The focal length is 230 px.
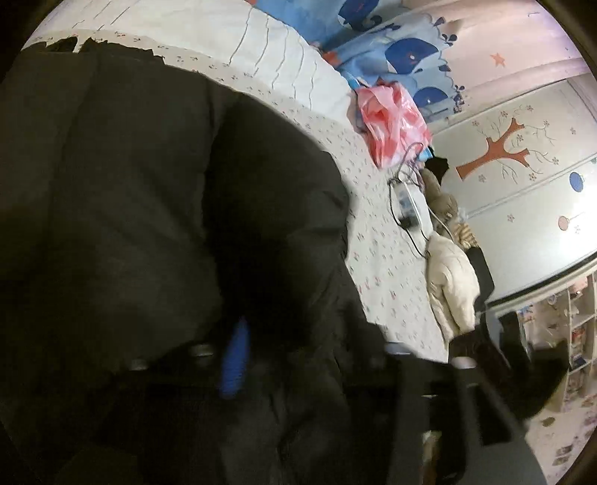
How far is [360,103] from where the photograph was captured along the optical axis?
521 millimetres

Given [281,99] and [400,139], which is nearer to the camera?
[281,99]

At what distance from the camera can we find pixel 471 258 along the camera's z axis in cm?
99.5

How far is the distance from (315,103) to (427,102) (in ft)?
2.897

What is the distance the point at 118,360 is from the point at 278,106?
13.78 inches

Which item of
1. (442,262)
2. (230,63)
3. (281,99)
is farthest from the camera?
(442,262)

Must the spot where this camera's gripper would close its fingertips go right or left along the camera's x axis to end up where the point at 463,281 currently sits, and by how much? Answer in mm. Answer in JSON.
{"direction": "right", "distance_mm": 477}

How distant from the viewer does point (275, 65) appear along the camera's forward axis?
32.6 cm

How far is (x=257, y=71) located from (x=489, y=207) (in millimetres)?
1407

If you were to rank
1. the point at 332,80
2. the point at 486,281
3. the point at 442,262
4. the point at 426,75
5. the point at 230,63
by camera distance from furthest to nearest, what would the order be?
the point at 486,281, the point at 426,75, the point at 442,262, the point at 332,80, the point at 230,63

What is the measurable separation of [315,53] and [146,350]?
64.5cm

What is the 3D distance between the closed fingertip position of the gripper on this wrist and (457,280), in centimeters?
60.0

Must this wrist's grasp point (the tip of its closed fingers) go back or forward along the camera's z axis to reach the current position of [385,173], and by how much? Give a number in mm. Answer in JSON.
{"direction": "forward", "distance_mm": 432}

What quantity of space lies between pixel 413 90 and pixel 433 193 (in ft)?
1.691

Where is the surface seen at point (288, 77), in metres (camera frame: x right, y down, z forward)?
(-0.018, -0.335, 0.354)

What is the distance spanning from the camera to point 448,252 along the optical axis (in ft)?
1.948

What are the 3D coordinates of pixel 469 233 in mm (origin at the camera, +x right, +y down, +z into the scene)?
(956, -97, 1026)

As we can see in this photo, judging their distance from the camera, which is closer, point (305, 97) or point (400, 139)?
point (305, 97)

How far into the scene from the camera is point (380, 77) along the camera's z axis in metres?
0.607

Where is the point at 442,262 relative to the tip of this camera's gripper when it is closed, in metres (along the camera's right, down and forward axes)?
(0.416, -0.002, 0.442)

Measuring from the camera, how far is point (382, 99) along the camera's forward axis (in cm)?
49.9

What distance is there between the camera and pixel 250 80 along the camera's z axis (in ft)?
0.865

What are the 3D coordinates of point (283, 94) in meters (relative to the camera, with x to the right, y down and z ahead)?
(-0.025, -0.262, 0.324)

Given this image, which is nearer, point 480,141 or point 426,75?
point 426,75

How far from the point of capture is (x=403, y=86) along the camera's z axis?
0.707m

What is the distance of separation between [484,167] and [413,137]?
0.808 metres

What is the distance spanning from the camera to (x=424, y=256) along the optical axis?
2.019 feet
